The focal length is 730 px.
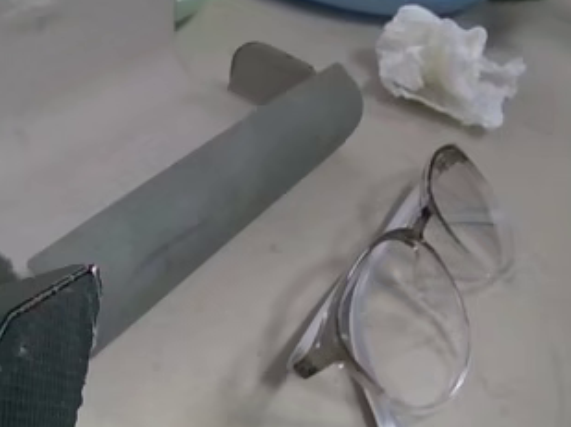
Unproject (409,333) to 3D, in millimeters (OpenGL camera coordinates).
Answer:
(36, -35, -212)

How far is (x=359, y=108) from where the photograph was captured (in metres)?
0.27

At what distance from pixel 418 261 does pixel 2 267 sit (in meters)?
0.13

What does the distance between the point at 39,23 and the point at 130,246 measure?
0.350 feet

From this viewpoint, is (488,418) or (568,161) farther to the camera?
(568,161)

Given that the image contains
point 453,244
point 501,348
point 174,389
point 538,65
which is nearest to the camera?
point 174,389

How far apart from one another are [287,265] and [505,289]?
0.07m

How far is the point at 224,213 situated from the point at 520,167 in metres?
0.15

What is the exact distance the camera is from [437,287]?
23.0cm

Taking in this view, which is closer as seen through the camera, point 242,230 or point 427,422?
point 427,422

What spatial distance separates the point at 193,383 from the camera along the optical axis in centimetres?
18.1

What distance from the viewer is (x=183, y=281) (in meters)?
0.21

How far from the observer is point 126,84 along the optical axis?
28.5 centimetres

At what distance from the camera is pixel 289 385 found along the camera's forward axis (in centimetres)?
18.7

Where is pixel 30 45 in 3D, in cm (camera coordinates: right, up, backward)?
(-8.5, 5.6, -24.1)

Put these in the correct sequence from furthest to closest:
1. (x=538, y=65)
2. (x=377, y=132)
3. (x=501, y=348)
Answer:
(x=538, y=65)
(x=377, y=132)
(x=501, y=348)

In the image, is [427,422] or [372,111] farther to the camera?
[372,111]

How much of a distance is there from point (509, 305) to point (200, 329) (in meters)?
0.10

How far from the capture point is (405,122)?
31.5 centimetres

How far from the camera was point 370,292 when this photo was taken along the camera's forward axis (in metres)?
0.22

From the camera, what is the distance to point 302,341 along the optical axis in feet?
0.65

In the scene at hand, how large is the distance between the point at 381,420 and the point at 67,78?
164mm

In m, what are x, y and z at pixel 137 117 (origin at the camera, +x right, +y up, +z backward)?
(-0.055, 0.036, -0.271)
